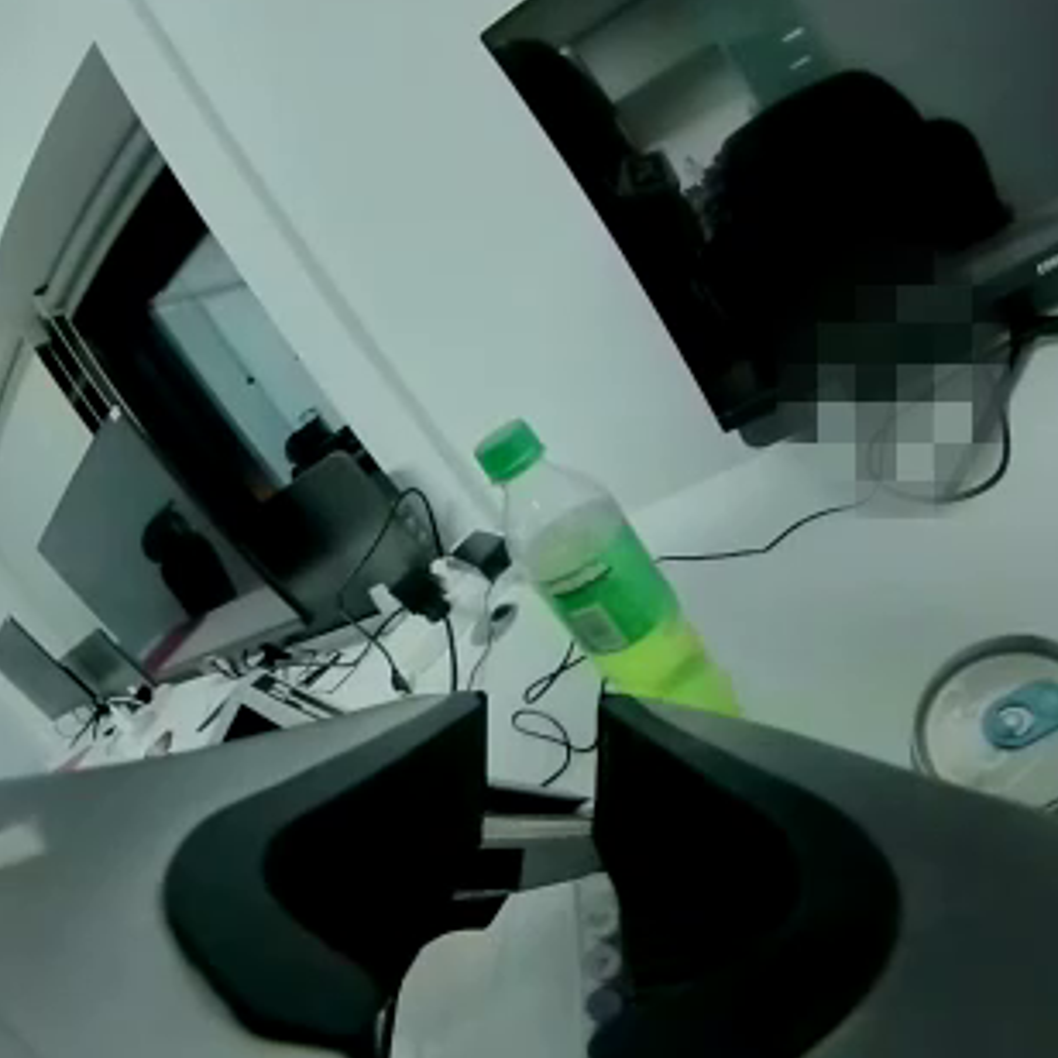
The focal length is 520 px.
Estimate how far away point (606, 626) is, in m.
0.248
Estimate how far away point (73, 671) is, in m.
1.235
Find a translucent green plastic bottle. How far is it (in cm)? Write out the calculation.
Location: (565, 527)
Edge pixels: (559, 612), (646, 550)
Apparent span = √((646 - 559)² + (612 - 550)²) = 107 px
Real span ≈ 5.2 cm
Distance = focal length · real span / apparent span = 520 · 5.2 / 107 = 25.3 cm
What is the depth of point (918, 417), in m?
0.426
